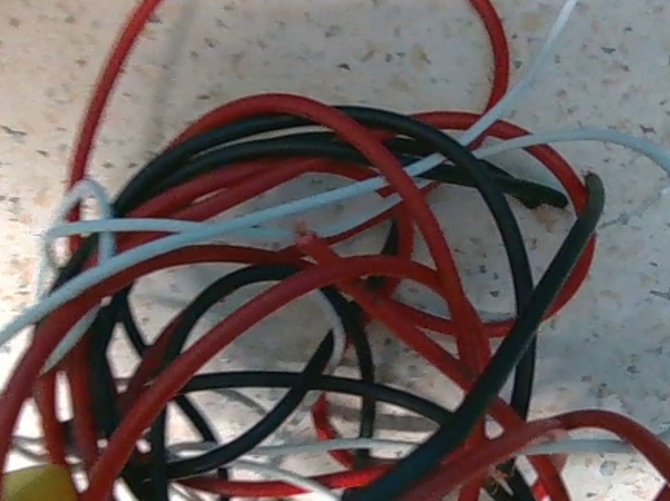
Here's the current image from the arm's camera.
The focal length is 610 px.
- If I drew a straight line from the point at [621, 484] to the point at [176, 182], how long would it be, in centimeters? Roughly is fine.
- It comes to 11 cm.
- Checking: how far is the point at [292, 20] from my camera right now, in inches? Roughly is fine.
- It's roughly 5 in from the lens.
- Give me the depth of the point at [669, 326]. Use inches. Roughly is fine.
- Looks like 5 in.
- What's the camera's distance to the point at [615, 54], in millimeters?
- Around 121 mm.
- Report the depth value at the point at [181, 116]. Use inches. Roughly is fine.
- Close to 6 in.
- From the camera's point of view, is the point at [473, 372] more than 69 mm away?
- yes
